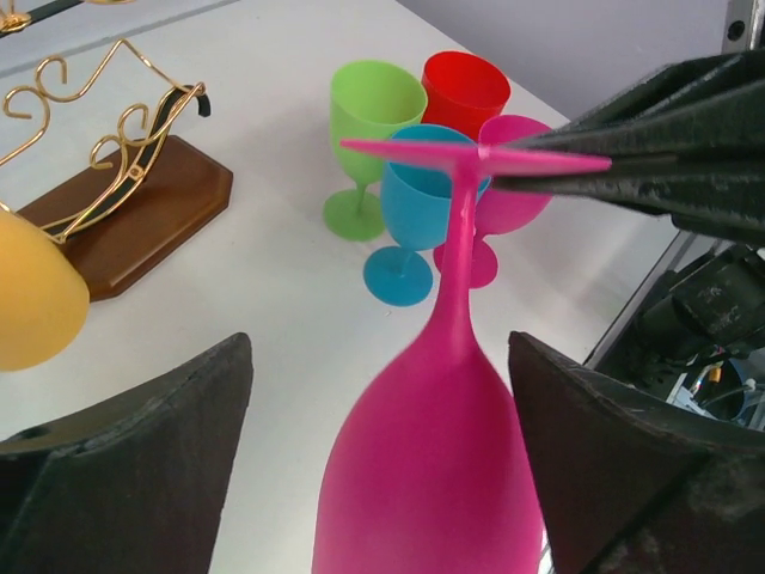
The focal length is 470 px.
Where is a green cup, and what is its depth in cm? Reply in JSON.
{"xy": [378, 98], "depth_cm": 42.9}
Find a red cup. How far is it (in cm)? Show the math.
Pixel: (469, 90)
Opposite edges: (422, 80), (503, 106)
Size in pixels = sqrt((503 - 422)**2 + (106 - 80)**2) = 85 px
Physical size ~ 8.0 cm
Distance = focal length * physical size / size in pixels = 470 * 8.0 / 85 = 44.2 cm
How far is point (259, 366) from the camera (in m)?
0.42
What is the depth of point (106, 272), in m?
0.43
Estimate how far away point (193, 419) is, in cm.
10.3
